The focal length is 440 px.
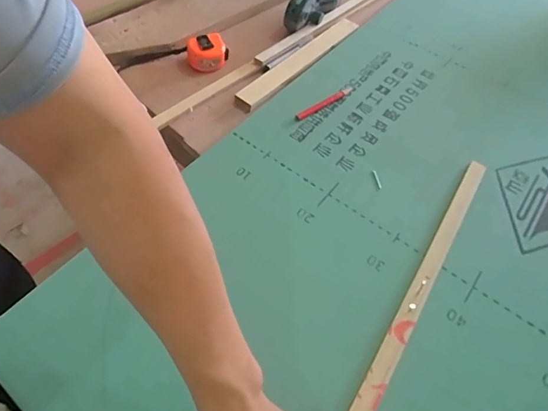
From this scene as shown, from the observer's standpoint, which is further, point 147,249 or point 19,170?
point 19,170

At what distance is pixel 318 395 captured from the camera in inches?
19.11

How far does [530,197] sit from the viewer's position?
0.645 meters

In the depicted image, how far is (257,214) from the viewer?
0.574 metres

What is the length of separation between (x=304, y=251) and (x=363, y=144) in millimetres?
205

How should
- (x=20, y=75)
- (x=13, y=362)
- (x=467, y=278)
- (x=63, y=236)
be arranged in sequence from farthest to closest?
(x=63, y=236) > (x=467, y=278) > (x=13, y=362) > (x=20, y=75)

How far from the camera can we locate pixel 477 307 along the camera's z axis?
53.8 cm

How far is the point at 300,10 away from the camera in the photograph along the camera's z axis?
0.752 m

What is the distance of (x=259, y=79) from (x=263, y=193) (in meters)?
0.230

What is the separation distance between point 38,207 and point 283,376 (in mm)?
1177

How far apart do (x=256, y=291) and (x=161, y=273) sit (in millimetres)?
242

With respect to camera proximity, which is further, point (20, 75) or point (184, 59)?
point (184, 59)

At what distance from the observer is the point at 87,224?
0.293 m

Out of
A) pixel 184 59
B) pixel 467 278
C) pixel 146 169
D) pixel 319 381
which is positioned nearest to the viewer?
pixel 146 169

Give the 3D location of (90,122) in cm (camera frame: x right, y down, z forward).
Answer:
(-11.4, -5.2, 26.2)

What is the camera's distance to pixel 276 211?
22.65 inches

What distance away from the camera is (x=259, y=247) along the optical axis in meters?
0.549

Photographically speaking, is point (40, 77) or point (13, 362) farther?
point (13, 362)

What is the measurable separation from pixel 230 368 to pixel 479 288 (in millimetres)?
346

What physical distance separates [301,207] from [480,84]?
19.55 inches

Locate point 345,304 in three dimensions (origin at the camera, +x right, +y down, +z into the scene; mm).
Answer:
(81, 113, 524)

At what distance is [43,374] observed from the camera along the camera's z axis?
1.384 ft

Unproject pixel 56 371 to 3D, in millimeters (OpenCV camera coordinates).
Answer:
(-213, 162, 424)
